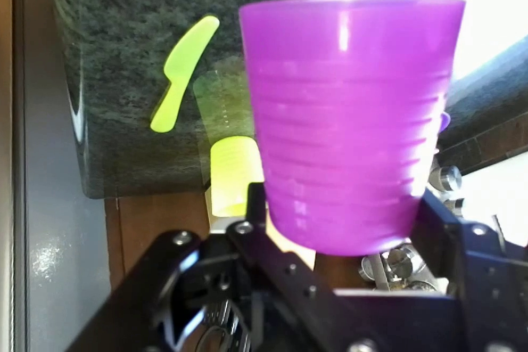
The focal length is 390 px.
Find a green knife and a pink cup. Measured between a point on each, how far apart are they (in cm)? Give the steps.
Green knife: pixel (183, 75), depth ≈ 31.9 cm
Pink cup: pixel (345, 117), depth ≈ 11.3 cm
Gap across the image ≈ 10.5 cm
Depth gap = 31.9 - 11.3 = 20.6 cm
Total distance = sqrt(gap across the image^2 + depth gap^2) = sqrt(10.5^2 + 20.6^2) = 23.1 cm
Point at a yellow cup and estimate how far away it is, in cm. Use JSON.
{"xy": [234, 176], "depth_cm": 44.7}
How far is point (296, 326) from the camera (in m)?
0.079
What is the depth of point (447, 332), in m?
0.084
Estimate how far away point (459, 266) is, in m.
0.099
